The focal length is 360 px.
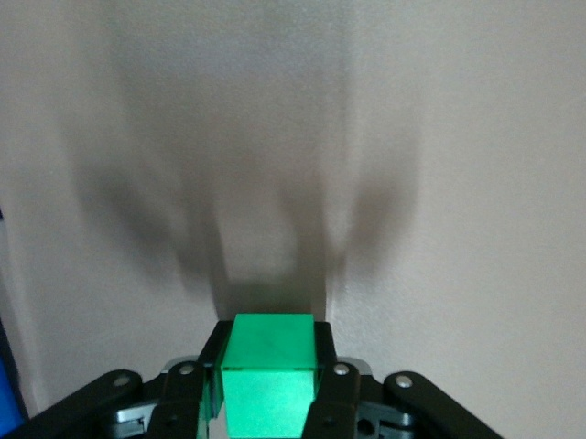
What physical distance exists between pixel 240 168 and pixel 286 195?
0.021 metres

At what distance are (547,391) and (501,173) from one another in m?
0.114

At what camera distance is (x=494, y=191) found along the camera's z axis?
137 mm

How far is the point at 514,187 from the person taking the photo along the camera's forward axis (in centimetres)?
13.7

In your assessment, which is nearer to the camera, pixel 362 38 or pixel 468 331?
pixel 362 38

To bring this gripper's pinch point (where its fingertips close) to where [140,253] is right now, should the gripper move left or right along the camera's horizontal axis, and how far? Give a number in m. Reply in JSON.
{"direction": "left", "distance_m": 0.057}

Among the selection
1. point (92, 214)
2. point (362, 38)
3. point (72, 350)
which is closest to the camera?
point (362, 38)

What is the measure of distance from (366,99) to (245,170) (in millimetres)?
53

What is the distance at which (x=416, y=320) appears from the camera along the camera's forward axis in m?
0.159

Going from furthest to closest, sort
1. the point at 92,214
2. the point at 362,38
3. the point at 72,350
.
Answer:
the point at 72,350
the point at 92,214
the point at 362,38

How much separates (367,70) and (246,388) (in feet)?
0.387

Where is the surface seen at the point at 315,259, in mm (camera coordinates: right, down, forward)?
(8, 15, 151)

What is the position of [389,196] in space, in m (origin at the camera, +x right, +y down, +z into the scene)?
(0.037, -0.011, 0.140)

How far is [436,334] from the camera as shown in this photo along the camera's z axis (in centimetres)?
16.1

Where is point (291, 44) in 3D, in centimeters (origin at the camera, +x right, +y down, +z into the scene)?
(-0.1, -6.3, 12.3)

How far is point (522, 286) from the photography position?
5.94 inches

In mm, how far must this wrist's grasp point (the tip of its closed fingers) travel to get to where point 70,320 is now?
98

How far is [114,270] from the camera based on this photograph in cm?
15.7

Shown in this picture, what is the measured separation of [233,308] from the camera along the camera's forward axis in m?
0.162

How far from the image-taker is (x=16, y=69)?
0.130 m

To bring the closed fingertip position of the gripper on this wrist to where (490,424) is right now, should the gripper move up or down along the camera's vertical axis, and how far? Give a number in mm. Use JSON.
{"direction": "down", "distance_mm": 40}

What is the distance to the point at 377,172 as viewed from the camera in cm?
13.7

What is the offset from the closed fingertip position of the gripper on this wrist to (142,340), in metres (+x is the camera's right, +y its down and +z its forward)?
(-0.063, -0.006, 0.005)

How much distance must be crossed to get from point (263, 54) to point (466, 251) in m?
0.111

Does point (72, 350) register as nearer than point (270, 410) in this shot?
No

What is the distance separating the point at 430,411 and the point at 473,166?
0.289 ft

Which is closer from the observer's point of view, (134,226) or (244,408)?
(244,408)
